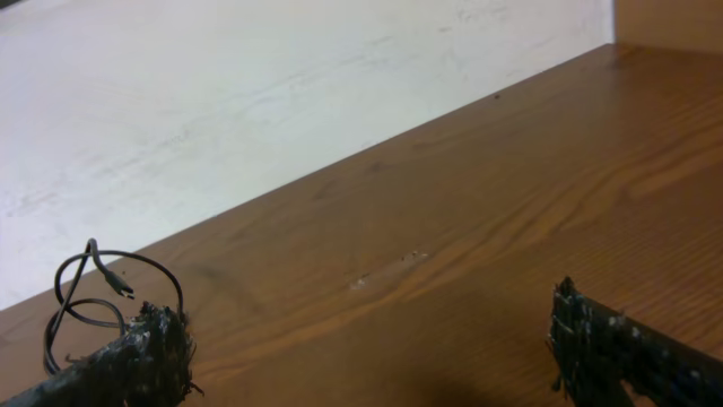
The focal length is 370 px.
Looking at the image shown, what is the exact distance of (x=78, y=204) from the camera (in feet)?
1.87

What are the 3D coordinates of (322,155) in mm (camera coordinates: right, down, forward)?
(-59, -77, 614)

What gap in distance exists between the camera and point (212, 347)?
1.175 ft

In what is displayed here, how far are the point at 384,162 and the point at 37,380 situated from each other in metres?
0.51

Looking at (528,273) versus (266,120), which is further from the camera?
(266,120)

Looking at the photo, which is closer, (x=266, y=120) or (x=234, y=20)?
(x=234, y=20)

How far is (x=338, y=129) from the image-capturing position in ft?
1.97

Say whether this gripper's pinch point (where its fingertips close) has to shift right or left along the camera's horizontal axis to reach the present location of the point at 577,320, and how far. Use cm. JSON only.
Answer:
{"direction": "right", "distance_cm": 4.8}

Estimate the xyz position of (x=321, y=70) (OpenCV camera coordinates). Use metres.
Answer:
(-0.056, -0.198, 0.554)

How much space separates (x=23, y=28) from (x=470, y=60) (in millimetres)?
621

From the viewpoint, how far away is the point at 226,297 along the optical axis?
41.7 cm

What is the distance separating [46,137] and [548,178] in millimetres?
666

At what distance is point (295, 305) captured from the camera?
364 mm

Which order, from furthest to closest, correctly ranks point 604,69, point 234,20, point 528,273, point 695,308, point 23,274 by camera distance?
point 23,274 > point 604,69 > point 234,20 > point 528,273 > point 695,308

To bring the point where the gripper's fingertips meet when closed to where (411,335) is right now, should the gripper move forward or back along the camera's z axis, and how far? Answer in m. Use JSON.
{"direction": "forward", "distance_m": 0.194}

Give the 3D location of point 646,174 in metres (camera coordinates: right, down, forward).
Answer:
(0.269, -0.025, 0.338)

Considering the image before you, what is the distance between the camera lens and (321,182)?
0.58m

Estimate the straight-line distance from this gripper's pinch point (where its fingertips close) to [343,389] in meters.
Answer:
0.20

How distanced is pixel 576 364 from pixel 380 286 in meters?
0.27

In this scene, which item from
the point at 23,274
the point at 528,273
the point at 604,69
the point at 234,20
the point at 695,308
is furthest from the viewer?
the point at 23,274

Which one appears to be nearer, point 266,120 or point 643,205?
point 643,205

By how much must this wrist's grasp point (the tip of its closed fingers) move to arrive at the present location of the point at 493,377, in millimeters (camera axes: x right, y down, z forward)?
(89, 80, 144)

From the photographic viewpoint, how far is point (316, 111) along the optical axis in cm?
58.1

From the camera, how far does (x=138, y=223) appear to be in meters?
0.60

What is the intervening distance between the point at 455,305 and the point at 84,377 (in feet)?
0.88

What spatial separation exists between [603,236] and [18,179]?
74.7cm

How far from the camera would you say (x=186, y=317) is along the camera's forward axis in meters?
0.41
